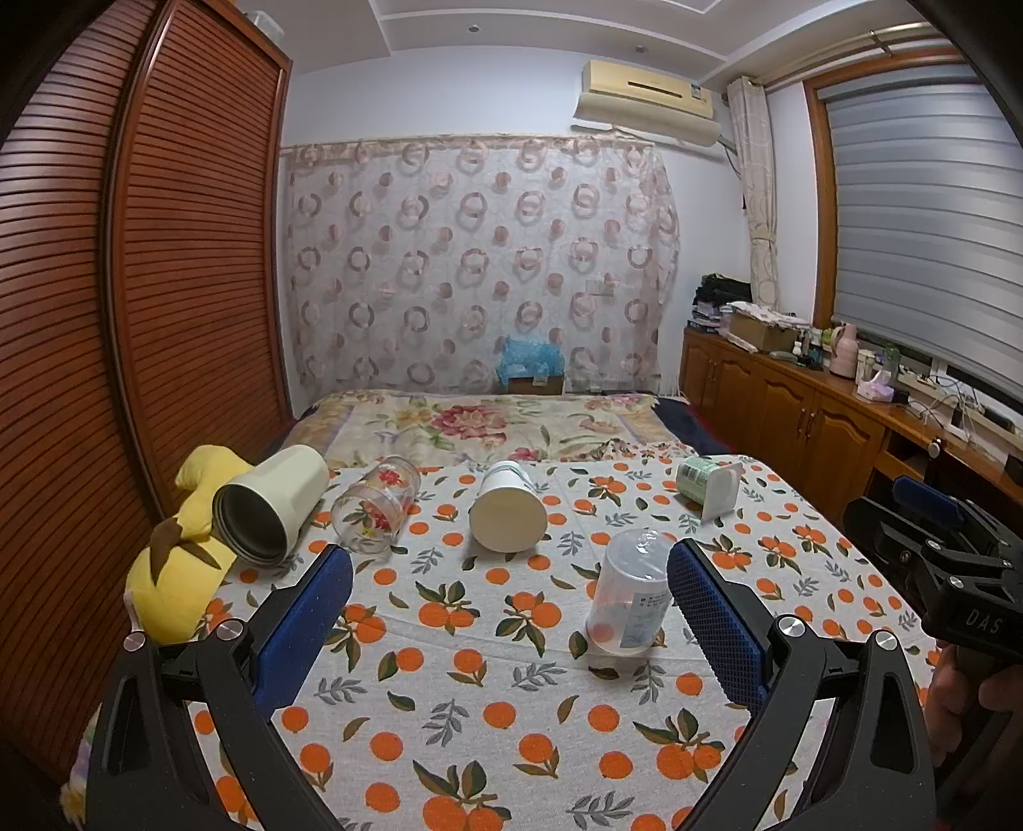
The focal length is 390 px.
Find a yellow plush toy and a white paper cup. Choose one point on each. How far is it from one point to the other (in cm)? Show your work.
Yellow plush toy: at (190, 581), depth ≈ 36.3 cm
White paper cup: at (506, 514), depth ≈ 34.6 cm
Offset in the image plane ≈ 43.8 cm
Depth offset = 36.3 - 34.6 = 1.7 cm
Straight-line distance = √(offset in the image plane² + depth offset²) = √(43.8² + 1.7²) = 43.8 cm
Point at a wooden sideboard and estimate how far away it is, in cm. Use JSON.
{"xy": [836, 445], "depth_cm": 109.7}
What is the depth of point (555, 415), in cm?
143.4
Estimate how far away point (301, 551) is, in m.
0.341
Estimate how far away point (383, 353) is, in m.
2.161
